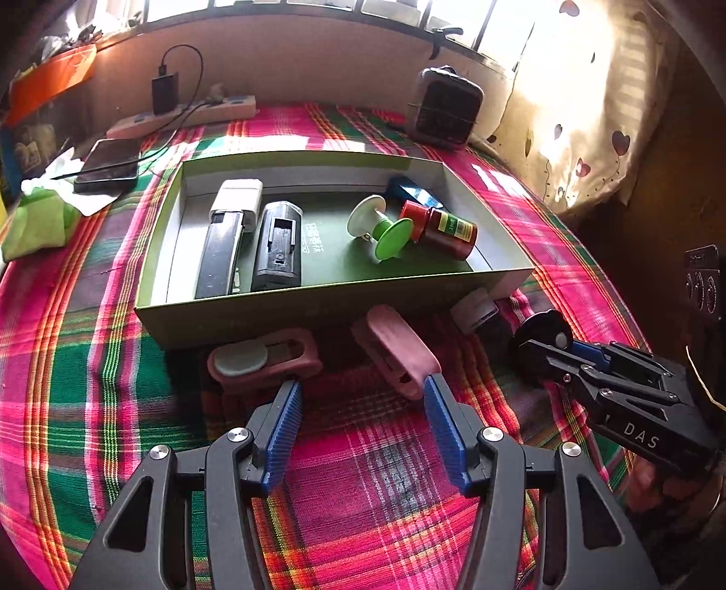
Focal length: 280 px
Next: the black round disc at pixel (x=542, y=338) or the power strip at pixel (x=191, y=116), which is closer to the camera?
black round disc

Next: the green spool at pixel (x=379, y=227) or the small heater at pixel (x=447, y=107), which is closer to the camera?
green spool

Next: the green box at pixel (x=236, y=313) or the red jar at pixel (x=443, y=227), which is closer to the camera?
green box

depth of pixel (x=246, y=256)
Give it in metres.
0.162

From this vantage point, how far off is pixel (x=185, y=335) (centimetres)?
11.1

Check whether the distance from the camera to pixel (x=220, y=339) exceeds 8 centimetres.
Yes.

